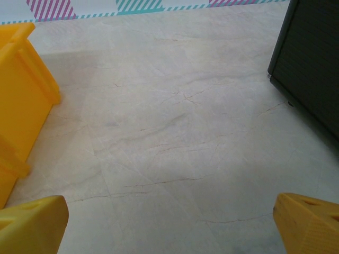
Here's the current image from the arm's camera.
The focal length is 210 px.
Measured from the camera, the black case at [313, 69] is 16.0 cm away.
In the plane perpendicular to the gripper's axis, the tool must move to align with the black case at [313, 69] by 11.2 cm right and 4.3 cm up.
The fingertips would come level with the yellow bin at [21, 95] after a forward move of 10.9 cm.
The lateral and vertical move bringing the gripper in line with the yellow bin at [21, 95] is 13.2 cm left and 1.7 cm up.
